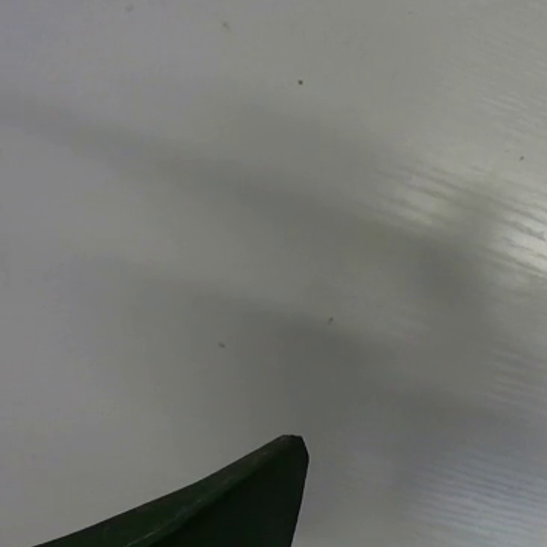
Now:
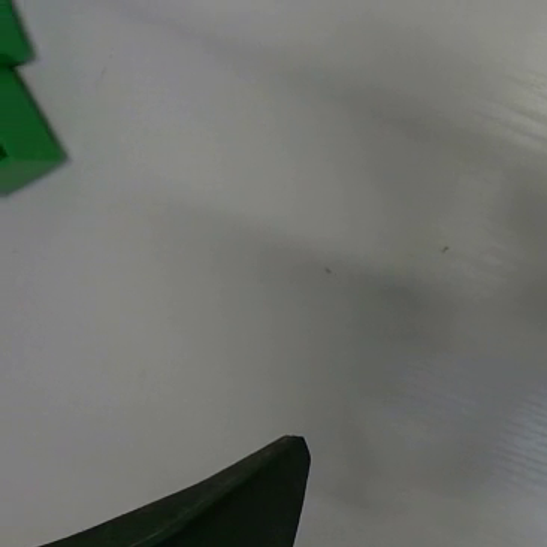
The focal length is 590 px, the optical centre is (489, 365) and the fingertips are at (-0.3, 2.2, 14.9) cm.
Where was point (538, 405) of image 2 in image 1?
[434, 452]
